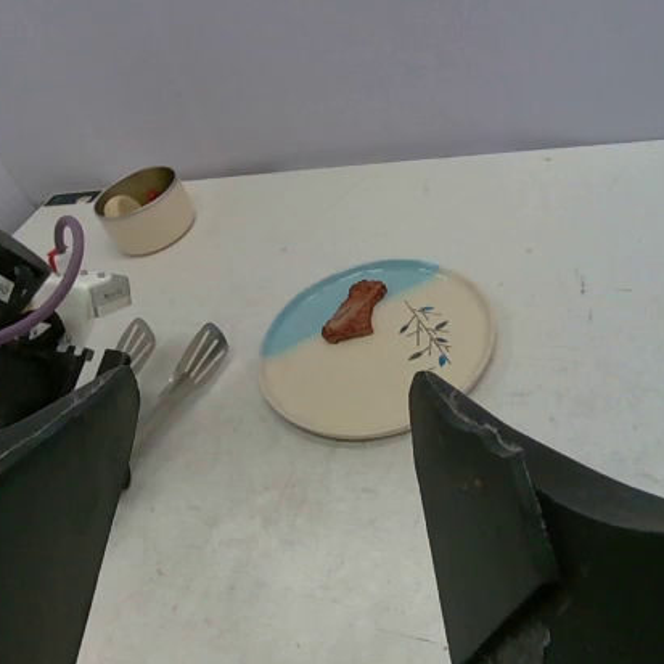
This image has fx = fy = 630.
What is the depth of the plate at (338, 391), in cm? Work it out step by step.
Physical span: about 20.8 cm
Opposite edges: (278, 410), (471, 283)
Apparent span = sqrt((471 - 278)^2 + (410 - 283)^2) = 231 px
Distance from the camera = focal length * physical span / apparent span = 630 * 20.8 / 231 = 56.7 cm
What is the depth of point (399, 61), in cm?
69.7
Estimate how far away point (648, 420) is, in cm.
42.5
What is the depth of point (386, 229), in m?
0.68
